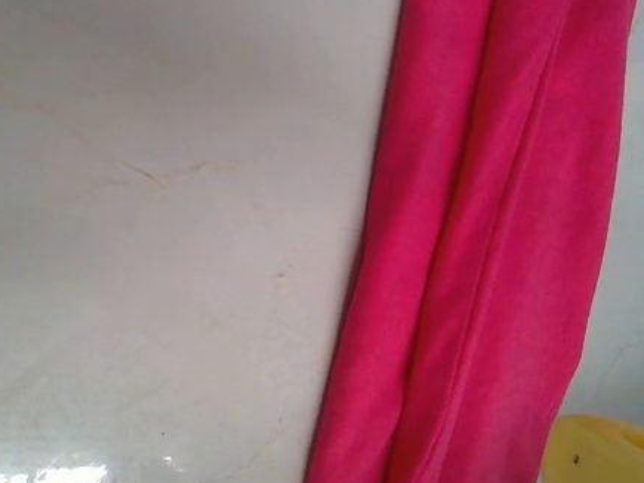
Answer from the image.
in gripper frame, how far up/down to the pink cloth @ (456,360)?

down 55mm

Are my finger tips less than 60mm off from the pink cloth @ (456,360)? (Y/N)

N

